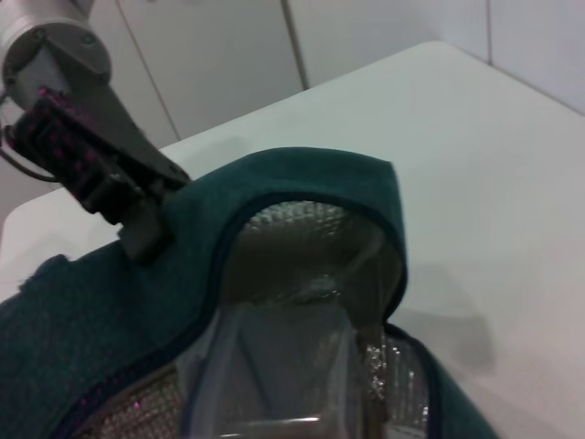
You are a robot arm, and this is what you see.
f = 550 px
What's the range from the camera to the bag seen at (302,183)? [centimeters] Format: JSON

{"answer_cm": 22.2}

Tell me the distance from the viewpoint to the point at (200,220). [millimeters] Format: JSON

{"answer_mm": 218}

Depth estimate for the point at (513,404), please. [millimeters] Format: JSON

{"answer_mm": 329}

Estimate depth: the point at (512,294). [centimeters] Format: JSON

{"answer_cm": 38.7}

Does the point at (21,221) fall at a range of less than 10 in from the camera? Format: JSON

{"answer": false}

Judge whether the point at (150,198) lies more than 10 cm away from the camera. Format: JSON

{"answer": true}

